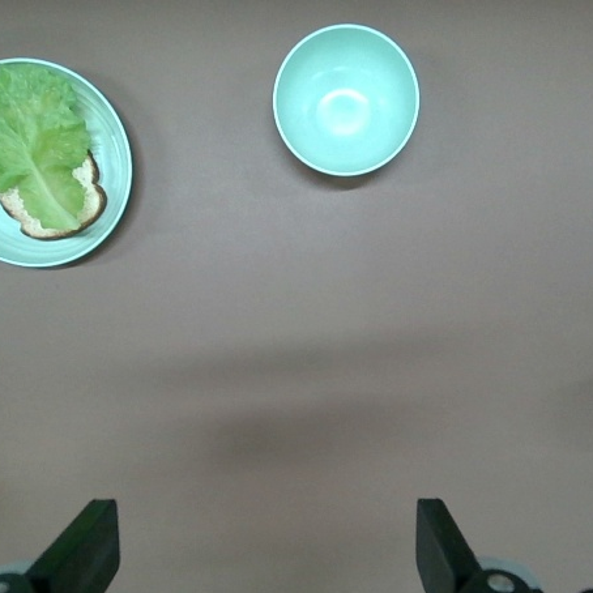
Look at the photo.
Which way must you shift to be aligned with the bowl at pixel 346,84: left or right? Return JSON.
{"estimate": "right"}
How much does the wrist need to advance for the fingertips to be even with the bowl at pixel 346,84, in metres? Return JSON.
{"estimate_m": 0.359}
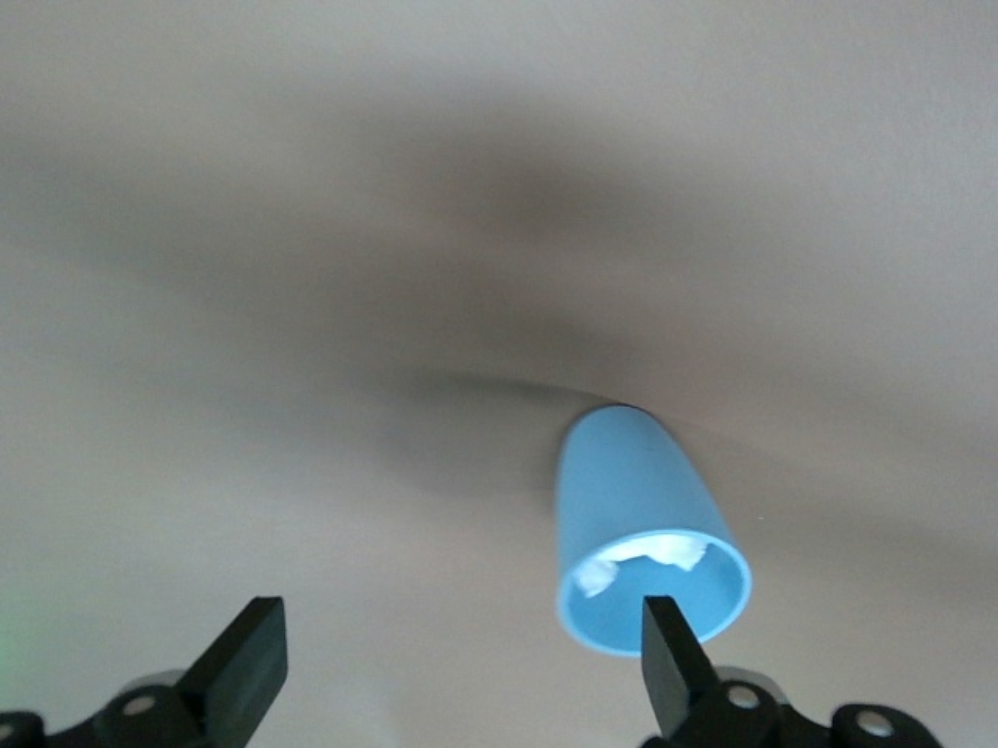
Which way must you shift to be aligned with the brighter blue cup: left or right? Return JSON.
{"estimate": "right"}
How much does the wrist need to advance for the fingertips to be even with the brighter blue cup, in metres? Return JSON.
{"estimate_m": 0.058}
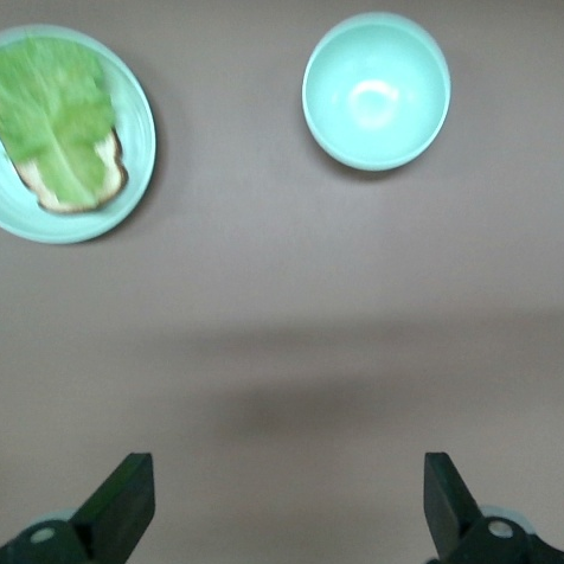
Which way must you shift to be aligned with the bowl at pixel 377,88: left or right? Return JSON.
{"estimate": "right"}
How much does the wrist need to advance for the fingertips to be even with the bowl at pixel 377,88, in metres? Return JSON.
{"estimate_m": 0.315}
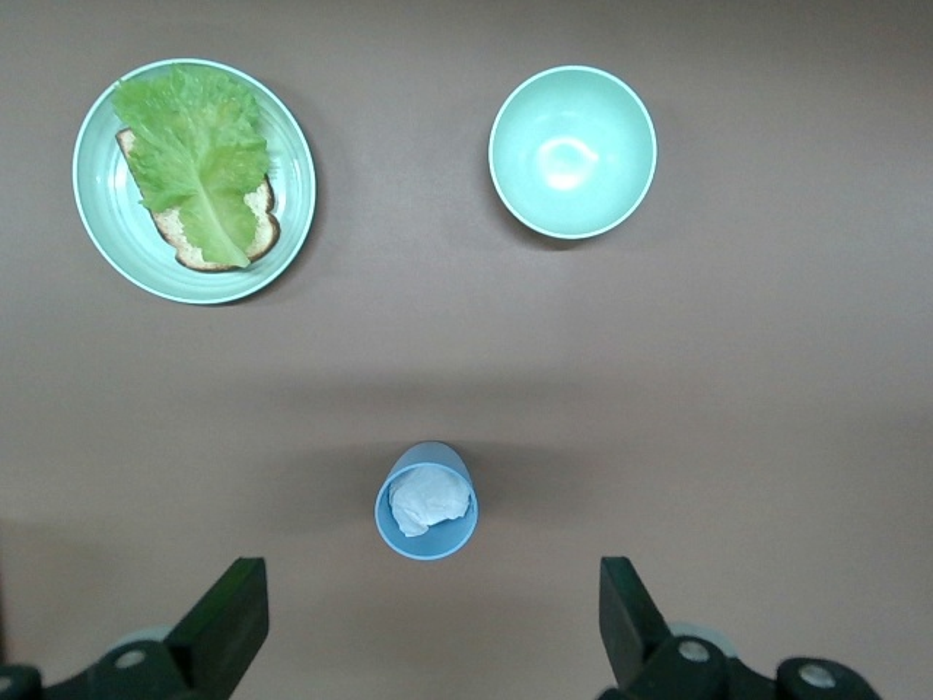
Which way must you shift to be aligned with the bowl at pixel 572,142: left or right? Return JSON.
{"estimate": "right"}
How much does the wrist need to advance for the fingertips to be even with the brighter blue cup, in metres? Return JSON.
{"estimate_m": 0.295}
